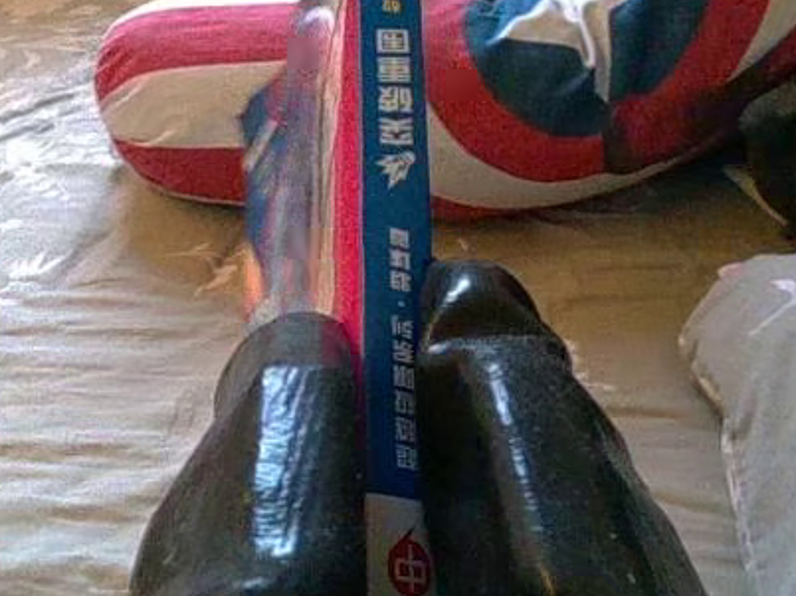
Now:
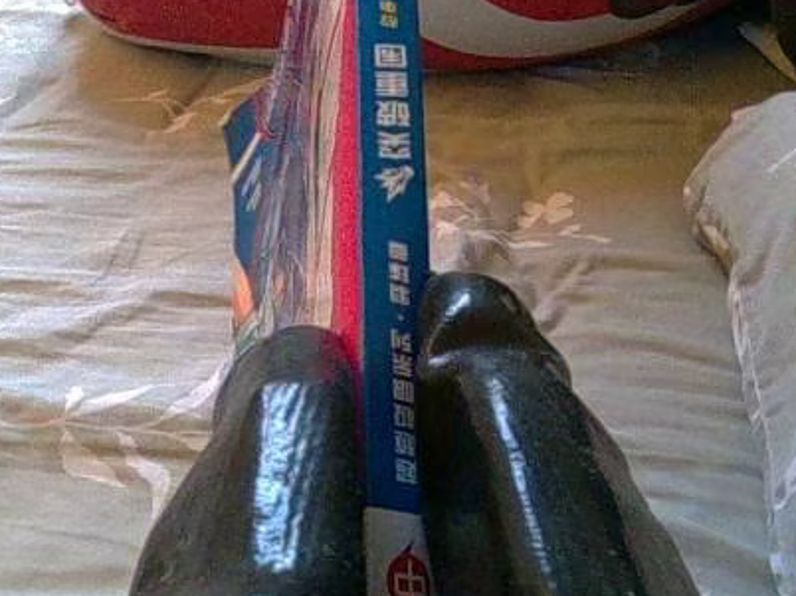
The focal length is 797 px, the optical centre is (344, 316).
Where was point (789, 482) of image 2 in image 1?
out of view
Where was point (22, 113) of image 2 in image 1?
[80, 270]
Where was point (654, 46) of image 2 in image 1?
[648, 188]
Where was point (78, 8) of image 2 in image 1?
[123, 163]
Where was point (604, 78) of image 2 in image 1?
[603, 222]
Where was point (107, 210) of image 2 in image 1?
[165, 370]
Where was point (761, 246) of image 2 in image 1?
[748, 405]
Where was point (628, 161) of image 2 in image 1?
[628, 307]
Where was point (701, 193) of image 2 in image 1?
[694, 346]
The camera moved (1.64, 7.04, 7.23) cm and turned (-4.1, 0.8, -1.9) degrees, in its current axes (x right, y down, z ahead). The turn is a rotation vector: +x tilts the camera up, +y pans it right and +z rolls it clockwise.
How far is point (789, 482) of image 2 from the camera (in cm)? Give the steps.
Same point in image 1: out of view, so can't triangulate
Depth: about 35.3 cm
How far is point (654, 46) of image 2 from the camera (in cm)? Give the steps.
Same point in image 1: (648, 188)
Lens distortion: small
Without the rotation = (648, 188) rotated by (4.1, -0.8, 1.9) degrees = (644, 140)
Shift in y = 140 - 46 = 94 px
Pixels from centre = 140 - 316 = -176 px
Depth = (focal length * move down - pixels from centre * move ahead) / shift = (797 * 7.04 - (-176) * 7.23) / 94 = (5610.88 - (-1272.48)) / 94 = 6883.36 / 94 = 73.2 cm
